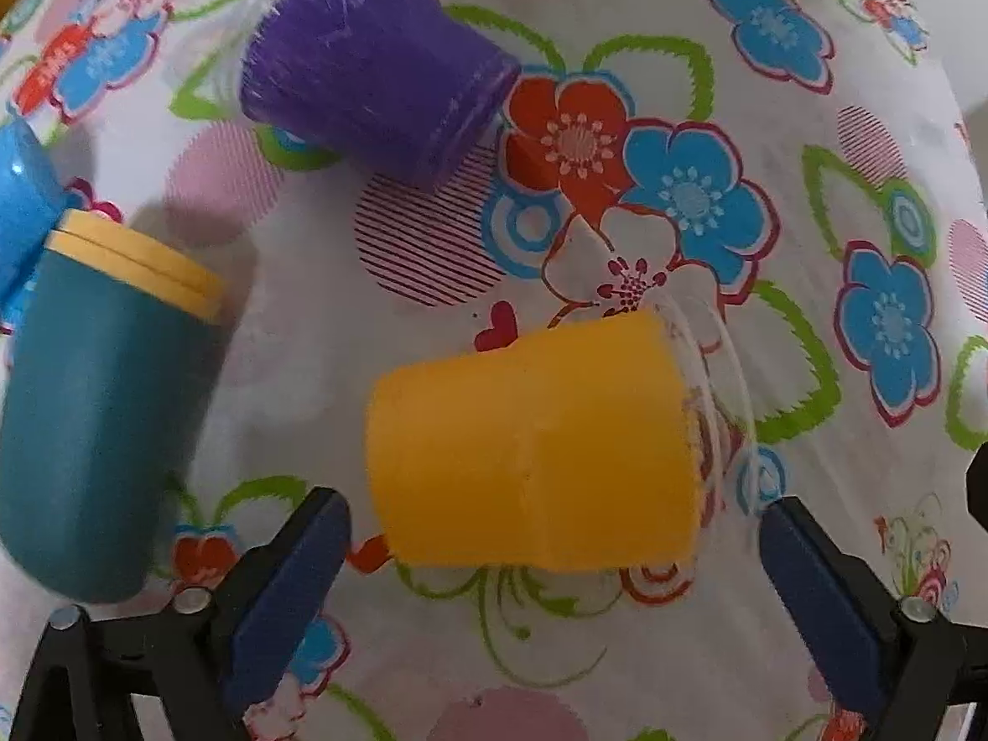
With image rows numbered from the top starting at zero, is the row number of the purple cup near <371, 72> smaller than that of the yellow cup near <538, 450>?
Yes
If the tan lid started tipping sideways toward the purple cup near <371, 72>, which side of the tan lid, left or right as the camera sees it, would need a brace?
Right
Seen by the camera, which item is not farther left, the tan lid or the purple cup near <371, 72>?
The purple cup
